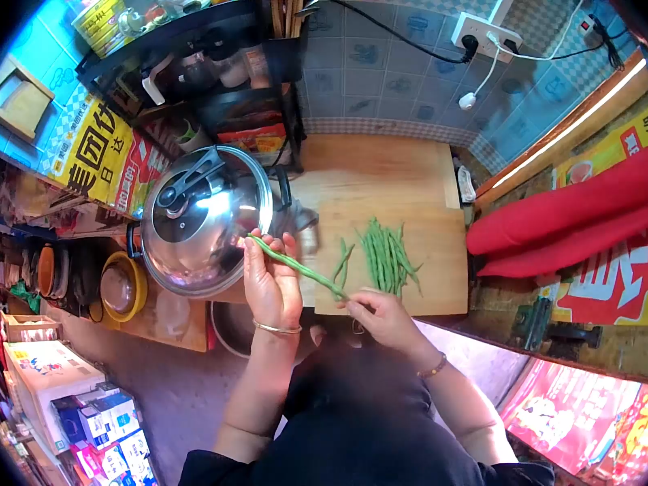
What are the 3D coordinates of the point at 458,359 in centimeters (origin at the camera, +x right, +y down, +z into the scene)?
(82.9, 71.7, 126.1)

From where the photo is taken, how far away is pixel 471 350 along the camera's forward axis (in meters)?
1.23

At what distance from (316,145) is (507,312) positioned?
74.5 cm

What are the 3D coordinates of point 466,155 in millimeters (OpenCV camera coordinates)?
(532, -335, 788)

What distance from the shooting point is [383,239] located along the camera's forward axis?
2.095ft

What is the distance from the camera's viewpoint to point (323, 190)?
741 millimetres

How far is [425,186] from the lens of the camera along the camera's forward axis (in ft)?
2.39

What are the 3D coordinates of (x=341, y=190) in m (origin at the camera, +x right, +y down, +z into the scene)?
(0.050, -0.157, 0.737)

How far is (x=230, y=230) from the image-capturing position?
497 mm

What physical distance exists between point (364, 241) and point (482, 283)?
41.6 cm

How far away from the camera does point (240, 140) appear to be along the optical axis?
59.7 cm

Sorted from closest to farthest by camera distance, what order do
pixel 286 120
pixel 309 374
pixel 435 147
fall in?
pixel 309 374, pixel 286 120, pixel 435 147

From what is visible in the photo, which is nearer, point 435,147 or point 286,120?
point 286,120

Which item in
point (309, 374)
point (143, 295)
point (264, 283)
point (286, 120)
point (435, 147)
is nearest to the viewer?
point (264, 283)

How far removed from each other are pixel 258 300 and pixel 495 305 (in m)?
0.60

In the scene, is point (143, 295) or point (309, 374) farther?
point (143, 295)

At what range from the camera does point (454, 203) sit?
2.334 ft

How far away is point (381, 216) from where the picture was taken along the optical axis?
69.3 cm

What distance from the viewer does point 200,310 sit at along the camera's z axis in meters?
0.88

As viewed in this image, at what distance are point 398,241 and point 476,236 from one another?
22.5 centimetres

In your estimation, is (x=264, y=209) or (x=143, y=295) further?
(x=143, y=295)

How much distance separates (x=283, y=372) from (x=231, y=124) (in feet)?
1.79

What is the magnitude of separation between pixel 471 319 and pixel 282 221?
2.032 feet
